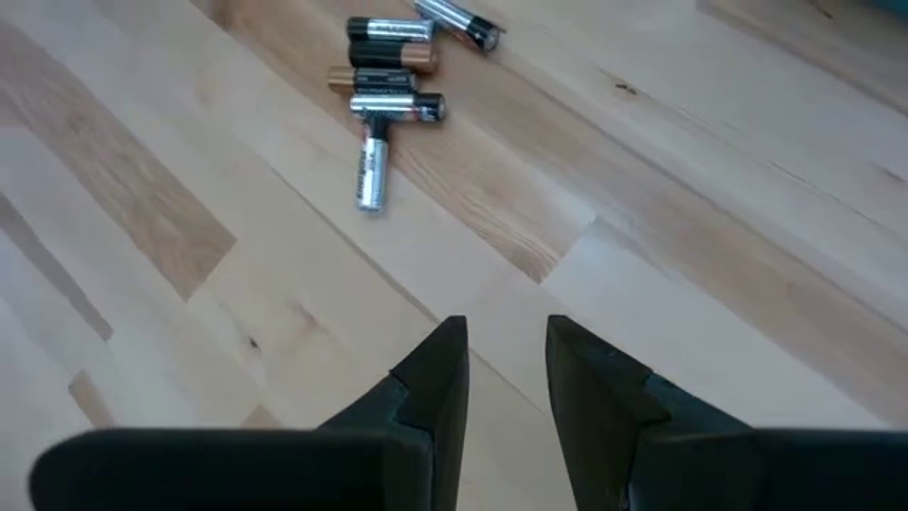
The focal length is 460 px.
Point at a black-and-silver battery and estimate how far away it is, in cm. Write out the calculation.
Pixel: (373, 156)
Endpoints: (369, 211), (376, 117)
Apparent size = sqrt((376 - 369)**2 + (211 - 117)**2) = 94 px
Real size ~ 5.1 cm
Depth = focal length * real size / apparent size = 460 * 5.1 / 94 = 25.0 cm
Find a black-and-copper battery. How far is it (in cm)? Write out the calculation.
Pixel: (373, 54)
Endpoints: (349, 55), (437, 58)
Apparent size = sqrt((437 - 349)**2 + (58 - 55)**2) = 88 px
Real size ~ 4.9 cm
Depth = focal length * real size / apparent size = 460 * 4.9 / 88 = 25.6 cm
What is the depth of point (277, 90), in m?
0.271
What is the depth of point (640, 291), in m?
0.207
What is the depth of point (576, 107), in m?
0.229
